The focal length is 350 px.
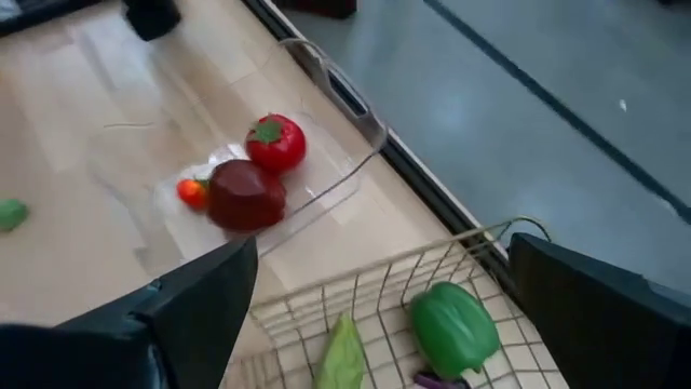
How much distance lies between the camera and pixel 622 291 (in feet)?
0.223

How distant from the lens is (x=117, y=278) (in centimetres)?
37.5

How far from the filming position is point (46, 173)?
41.7 cm

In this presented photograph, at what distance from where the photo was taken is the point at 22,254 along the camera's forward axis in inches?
14.84

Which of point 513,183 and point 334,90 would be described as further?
point 513,183

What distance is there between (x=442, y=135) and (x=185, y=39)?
1.220 metres

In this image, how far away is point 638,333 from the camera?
63 millimetres

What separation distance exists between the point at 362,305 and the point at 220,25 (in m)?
0.460

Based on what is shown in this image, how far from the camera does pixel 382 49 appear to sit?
171.7 cm

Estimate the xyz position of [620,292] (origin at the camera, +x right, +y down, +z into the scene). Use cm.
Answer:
(5.3, 1.9, 6.7)

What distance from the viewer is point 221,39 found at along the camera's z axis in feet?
1.723

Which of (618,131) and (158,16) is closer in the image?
(158,16)

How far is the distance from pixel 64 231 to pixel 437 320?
413mm

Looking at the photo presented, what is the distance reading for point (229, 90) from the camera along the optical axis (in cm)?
48.8

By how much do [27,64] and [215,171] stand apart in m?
0.360

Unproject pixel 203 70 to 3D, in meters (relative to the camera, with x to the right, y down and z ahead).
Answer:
(-0.201, -0.175, 0.499)

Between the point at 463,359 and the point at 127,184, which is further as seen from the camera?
the point at 127,184

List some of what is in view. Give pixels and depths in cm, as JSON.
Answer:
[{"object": "dark red apple", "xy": [247, 195], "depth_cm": 34.7}, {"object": "red tomato-like fruit", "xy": [276, 143], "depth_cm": 38.0}, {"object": "green leafy vegetable", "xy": [344, 357], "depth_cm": 31.4}, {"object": "green pepper", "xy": [454, 326], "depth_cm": 31.7}]
